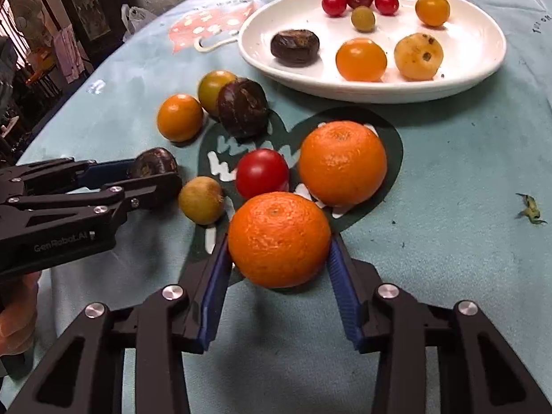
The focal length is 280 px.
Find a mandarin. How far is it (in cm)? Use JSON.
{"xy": [279, 232], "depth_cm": 10.5}
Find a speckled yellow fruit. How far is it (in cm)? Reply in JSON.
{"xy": [418, 52], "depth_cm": 16.2}
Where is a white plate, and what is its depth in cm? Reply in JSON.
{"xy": [472, 40], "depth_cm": 19.7}
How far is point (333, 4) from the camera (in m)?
0.271
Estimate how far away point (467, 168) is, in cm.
13.5
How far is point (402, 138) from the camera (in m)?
0.163
